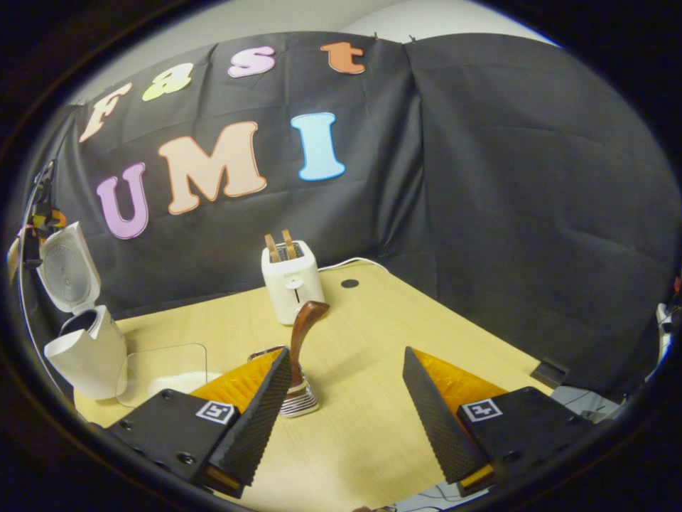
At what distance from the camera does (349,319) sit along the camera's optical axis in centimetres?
52.4

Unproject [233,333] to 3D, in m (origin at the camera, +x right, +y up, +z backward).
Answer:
(-0.273, -0.218, -0.498)

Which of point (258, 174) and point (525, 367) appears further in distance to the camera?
point (258, 174)

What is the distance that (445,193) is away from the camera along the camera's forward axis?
2.680 feet

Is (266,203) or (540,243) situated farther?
(266,203)

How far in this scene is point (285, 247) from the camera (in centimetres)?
60.3

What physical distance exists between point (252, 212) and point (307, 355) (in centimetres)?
58.5

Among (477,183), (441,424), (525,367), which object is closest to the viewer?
(441,424)

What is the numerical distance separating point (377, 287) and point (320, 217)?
358 millimetres

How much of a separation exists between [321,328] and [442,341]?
0.892ft

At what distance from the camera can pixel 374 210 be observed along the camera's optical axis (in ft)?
2.837

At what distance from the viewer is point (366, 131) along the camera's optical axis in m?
0.791

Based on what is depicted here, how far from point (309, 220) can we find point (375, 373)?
2.049 ft

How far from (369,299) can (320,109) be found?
0.828 m

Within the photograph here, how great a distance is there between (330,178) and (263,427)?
84.3cm

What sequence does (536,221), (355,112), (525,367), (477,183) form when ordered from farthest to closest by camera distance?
(355,112) > (477,183) > (536,221) > (525,367)

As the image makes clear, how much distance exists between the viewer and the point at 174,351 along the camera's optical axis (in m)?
0.411

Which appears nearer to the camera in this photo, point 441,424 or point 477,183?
point 441,424

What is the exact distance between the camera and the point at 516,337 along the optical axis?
61.6 cm

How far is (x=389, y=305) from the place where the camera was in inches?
22.13

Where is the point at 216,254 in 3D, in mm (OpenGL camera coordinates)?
(-453, 8, -738)

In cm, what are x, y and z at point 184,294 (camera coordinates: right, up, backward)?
(-60.5, -15.9, -71.4)

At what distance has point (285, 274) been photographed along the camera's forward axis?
473mm
